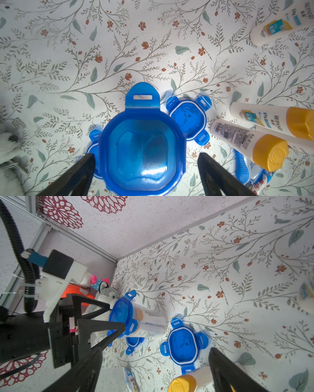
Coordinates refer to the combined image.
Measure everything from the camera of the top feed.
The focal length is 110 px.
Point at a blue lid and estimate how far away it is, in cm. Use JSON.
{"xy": [143, 135], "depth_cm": 10.6}
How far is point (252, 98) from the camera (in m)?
0.240
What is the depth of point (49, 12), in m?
0.233
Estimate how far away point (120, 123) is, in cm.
10.2
